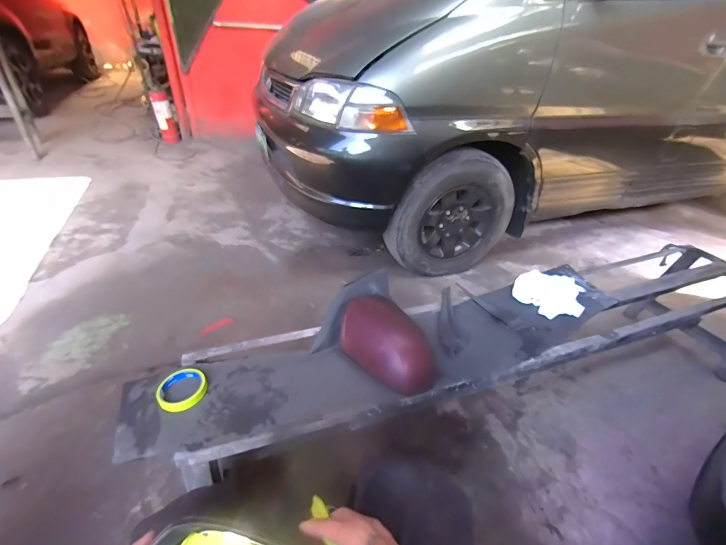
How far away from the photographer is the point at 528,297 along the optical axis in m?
0.970

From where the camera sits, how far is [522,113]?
1.960 meters

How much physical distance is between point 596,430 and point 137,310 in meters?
1.732

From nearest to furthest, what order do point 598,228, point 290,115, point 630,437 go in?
1. point 630,437
2. point 290,115
3. point 598,228

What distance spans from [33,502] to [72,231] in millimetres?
1479

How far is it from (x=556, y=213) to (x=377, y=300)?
53.09 inches

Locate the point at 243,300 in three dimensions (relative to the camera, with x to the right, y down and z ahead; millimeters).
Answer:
(-558, 130, 1632)

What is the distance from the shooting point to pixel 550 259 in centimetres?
183.1

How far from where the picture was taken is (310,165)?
1.494m

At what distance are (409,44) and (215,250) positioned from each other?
1.314 m

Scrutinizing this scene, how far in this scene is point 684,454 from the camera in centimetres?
95.8

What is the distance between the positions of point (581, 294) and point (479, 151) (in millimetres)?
719

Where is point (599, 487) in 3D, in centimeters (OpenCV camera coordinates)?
(59.6, 54.2, 88.0)

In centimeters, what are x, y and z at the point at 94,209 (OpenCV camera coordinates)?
(-154.6, -36.0, 200.8)

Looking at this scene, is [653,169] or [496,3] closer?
[496,3]

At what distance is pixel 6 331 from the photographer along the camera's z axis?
125.4 cm

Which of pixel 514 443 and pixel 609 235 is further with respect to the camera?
pixel 609 235

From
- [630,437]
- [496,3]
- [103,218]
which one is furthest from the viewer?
[103,218]

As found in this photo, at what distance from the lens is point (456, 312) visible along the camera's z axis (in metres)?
0.926

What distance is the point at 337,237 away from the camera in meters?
2.098

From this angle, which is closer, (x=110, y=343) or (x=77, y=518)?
(x=77, y=518)

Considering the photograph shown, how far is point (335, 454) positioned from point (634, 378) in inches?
37.60

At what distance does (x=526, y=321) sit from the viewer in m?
0.873
